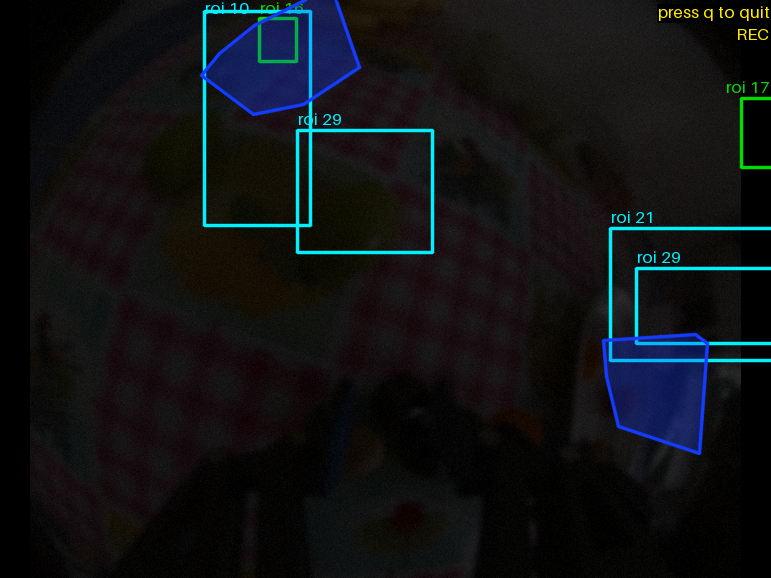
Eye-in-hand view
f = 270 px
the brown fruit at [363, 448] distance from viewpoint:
11.1 cm
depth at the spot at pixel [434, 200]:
17.2 cm
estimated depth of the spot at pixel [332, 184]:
14.6 cm
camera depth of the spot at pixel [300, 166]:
14.0 cm
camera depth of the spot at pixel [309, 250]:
11.8 cm
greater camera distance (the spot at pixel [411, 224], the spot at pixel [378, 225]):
the spot at pixel [411, 224]
